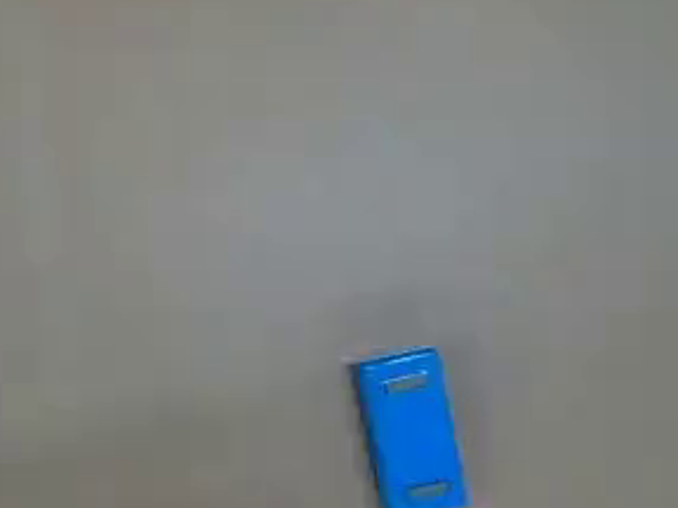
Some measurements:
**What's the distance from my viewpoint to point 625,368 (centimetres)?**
Looks like 64.8cm.

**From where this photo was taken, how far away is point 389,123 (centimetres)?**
Around 63.7cm.

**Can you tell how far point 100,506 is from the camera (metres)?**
Depth: 0.598m.

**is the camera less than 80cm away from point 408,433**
yes

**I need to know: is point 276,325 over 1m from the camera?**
no

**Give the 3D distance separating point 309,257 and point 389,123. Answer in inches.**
Close to 4.1in.

